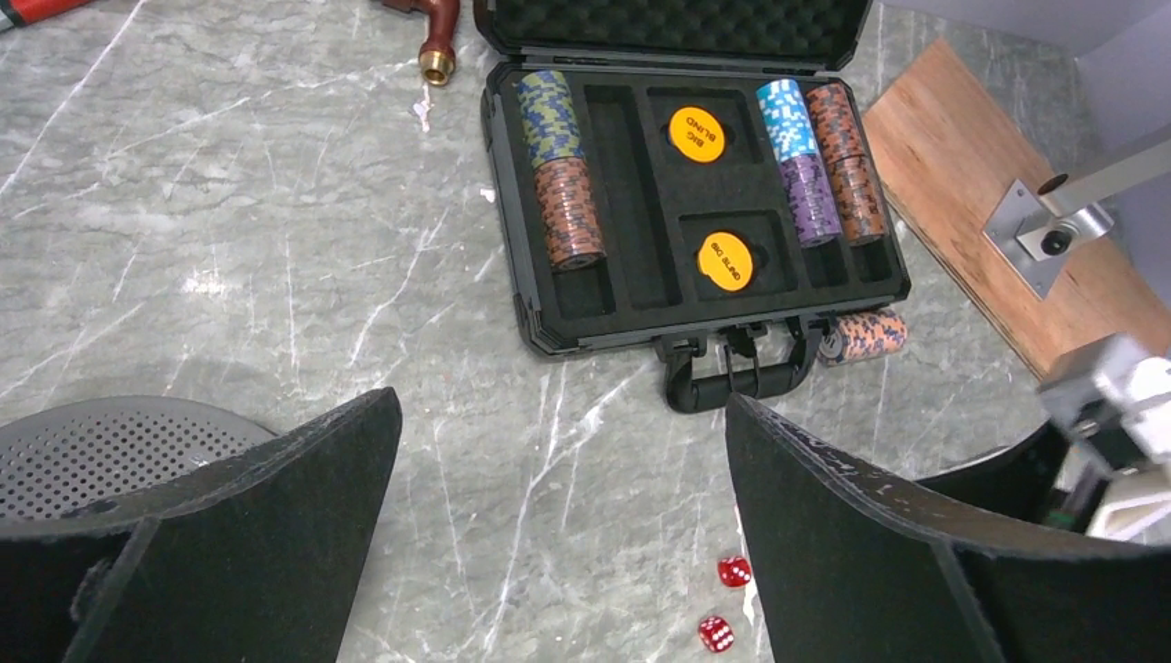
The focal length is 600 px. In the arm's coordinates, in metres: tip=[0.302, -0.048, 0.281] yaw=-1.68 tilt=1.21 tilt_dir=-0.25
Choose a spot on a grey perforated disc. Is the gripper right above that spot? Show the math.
Grey perforated disc: at (95, 449)
Going straight down, the gripper lands at: (435, 474)
Gap right in the image: about -0.165 m
Gap up in the image: about 0.001 m
Image right, in the arm's axes = (cos(yaw), sin(yaw)) = (cos(-1.68), sin(-1.68)) = (-0.109, -0.994)
Image up, in the arm's axes = (-sin(yaw), cos(yaw)) = (0.994, -0.109)
Move = gap right * image right + gap up * image up = -0.165 * (-0.109, -0.994) + 0.001 * (0.994, -0.109) = (0.019, 0.164) m
New position = tip + move = (0.302, -0.048) + (0.019, 0.164) = (0.321, 0.116) m
Length of the move = sqrt(0.019^2 + 0.164^2) = 0.165 m
Lined up (within 0.02 m)? 0.165 >= 0.02, so no
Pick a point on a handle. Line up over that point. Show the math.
Handle: at (700, 394)
Going straight down, the gripper lands at: (435, 474)
Gap right in the image: about 0.187 m
Gap up in the image: about 0.063 m
Image right, in the arm's axes = (cos(yaw), sin(yaw)) = (cos(-1.68), sin(-1.68)) = (-0.109, -0.994)
Image up, in the arm's axes = (-sin(yaw), cos(yaw)) = (0.994, -0.109)
Move = gap right * image right + gap up * image up = 0.187 * (-0.109, -0.994) + 0.063 * (0.994, -0.109) = (0.042, -0.193) m
New position = tip + move = (0.302, -0.048) + (0.042, -0.193) = (0.344, -0.241) m
Length of the move = sqrt(0.042^2 + (-0.193)^2) = 0.198 m
Already lined up (within 0.02 m)? 0.198 >= 0.02, so no
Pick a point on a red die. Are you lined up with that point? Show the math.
Red die: at (717, 636)
Going straight down, the gripper lands at: (435, 474)
Gap right in the image: about 0.205 m
Gap up in the image: about -0.106 m
Image right, in the arm's axes = (cos(yaw), sin(yaw)) = (cos(-1.68), sin(-1.68)) = (-0.109, -0.994)
Image up, in the arm's axes = (-sin(yaw), cos(yaw)) = (0.994, -0.109)
Move = gap right * image right + gap up * image up = 0.205 * (-0.109, -0.994) + (-0.106) * (0.994, -0.109) = (-0.128, -0.192) m
New position = tip + move = (0.302, -0.048) + (-0.128, -0.192) = (0.174, -0.240) m
Length of the move = sqrt((-0.128)^2 + (-0.192)^2) = 0.231 m
Lined up (within 0.02 m)? 0.231 >= 0.02, so no
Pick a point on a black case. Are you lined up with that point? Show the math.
Black case: at (652, 55)
Going straight down, the gripper lands at: (435, 474)
Gap right in the image: about 0.133 m
Gap up in the image: about 0.319 m
Image right, in the arm's axes = (cos(yaw), sin(yaw)) = (cos(-1.68), sin(-1.68)) = (-0.109, -0.994)
Image up, in the arm's axes = (-sin(yaw), cos(yaw)) = (0.994, -0.109)
Move = gap right * image right + gap up * image up = 0.133 * (-0.109, -0.994) + 0.319 * (0.994, -0.109) = (0.303, -0.167) m
New position = tip + move = (0.302, -0.048) + (0.303, -0.167) = (0.605, -0.215) m
Length of the move = sqrt(0.303^2 + (-0.167)^2) = 0.346 m
Lined up (within 0.02 m)? 0.346 >= 0.02, so no
